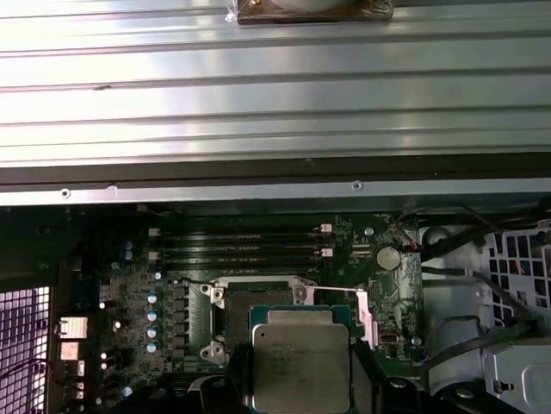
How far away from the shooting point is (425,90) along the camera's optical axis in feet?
1.11

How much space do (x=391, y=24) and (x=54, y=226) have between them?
1.172 ft

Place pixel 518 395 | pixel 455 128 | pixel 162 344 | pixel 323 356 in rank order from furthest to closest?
pixel 455 128, pixel 162 344, pixel 518 395, pixel 323 356

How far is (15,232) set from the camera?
20.1 cm

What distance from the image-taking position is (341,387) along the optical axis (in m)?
0.15

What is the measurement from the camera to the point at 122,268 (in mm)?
306

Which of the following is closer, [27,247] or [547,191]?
[547,191]

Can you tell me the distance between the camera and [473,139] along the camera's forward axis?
33.2cm

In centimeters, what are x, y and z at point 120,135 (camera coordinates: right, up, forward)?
(-15.8, 7.8, 34.7)

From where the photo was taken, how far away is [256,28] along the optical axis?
352 millimetres

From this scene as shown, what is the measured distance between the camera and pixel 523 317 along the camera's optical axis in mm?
252

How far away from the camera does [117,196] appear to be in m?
0.16

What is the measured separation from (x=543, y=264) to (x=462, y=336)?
0.10 meters

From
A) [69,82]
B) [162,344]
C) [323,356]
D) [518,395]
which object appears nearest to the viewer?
[323,356]

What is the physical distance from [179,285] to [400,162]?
0.22m

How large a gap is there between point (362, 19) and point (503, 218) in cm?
23.5

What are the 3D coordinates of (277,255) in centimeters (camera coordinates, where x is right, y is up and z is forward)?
(0.3, -3.8, 30.1)

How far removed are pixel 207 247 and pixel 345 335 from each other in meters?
0.18

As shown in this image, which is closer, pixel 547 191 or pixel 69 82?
pixel 547 191

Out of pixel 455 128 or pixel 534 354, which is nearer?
pixel 534 354

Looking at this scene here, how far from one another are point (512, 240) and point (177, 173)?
0.863 ft

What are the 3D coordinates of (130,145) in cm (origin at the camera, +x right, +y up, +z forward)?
(-14.6, 6.8, 34.6)

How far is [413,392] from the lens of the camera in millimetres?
102
